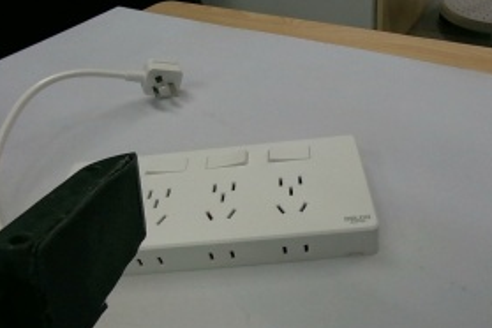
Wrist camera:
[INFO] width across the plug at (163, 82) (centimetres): 3.6
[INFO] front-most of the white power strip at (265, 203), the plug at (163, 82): white power strip
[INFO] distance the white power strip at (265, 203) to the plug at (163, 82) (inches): 7.9
